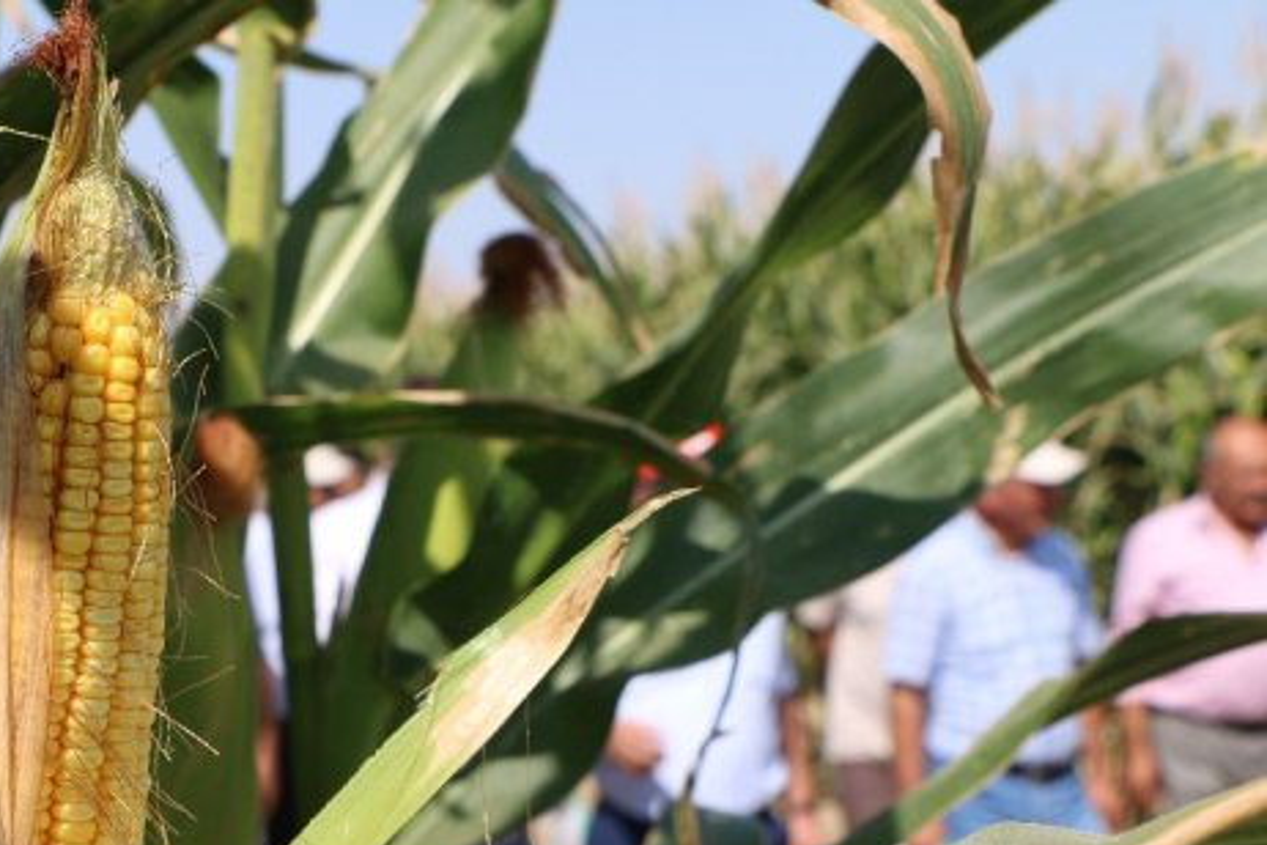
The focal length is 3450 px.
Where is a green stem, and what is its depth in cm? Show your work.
Location: (256, 358)
Opposite edges: (245, 23), (305, 818)
Apparent span = √((305 − 245)² + (818 − 23)²) = 797 px
True span ≈ 31.0 cm
Distance = focal length × true span / apparent span = 3450 × 31.0 / 797 = 134.2 cm
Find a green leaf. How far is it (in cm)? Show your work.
Location: (453, 418)
Opposite edges: (228, 412), (700, 467)
Apparent span = √((700 − 228)² + (467 − 412)²) = 475 px
True span ≈ 16.9 cm
Distance = focal length × true span / apparent span = 3450 × 16.9 / 475 = 122.7 cm
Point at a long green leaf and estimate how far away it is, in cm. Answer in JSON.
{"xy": [440, 733], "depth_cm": 101.9}
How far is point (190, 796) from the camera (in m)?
1.220
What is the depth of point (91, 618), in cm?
97.0
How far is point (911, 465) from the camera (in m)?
1.413
